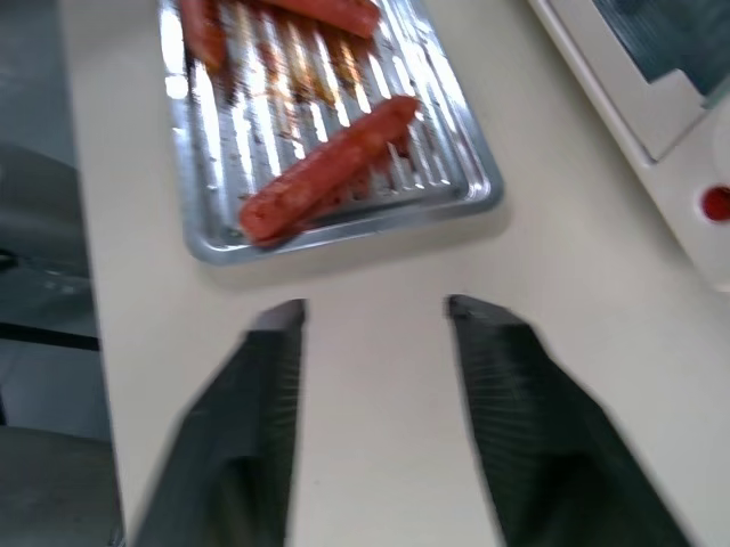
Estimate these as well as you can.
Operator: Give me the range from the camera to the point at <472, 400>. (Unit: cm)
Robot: Its depth is about 8.4 cm.
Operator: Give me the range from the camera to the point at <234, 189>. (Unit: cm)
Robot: Its depth is about 20.5 cm.
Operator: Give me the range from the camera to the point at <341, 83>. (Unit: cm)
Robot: Its depth is about 23.9 cm.
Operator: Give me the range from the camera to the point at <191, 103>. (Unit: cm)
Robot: Its depth is about 21.9 cm.
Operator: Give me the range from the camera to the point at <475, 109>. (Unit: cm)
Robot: Its depth is about 25.0 cm.
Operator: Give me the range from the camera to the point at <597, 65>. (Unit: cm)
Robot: Its depth is about 21.5 cm.
